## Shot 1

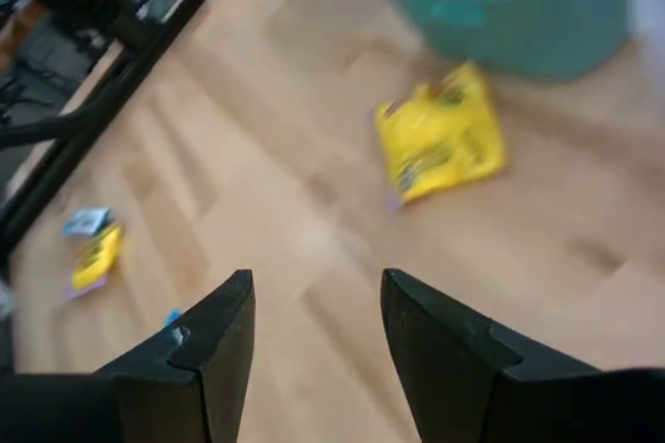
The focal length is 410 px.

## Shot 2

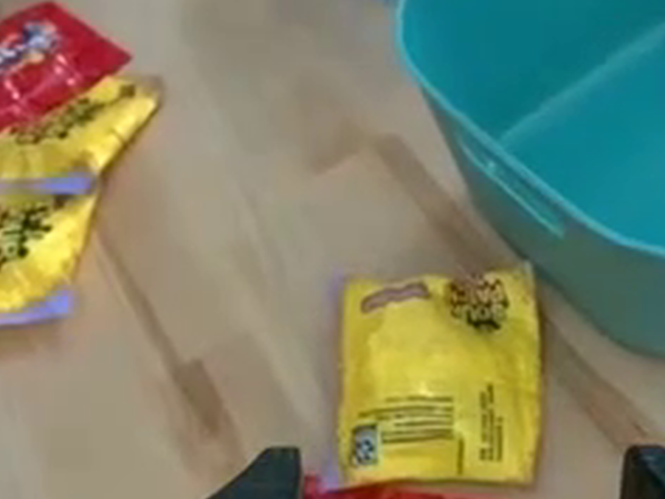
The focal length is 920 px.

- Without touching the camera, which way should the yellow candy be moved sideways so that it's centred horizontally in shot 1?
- Left
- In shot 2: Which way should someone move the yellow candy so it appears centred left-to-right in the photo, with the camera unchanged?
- Right
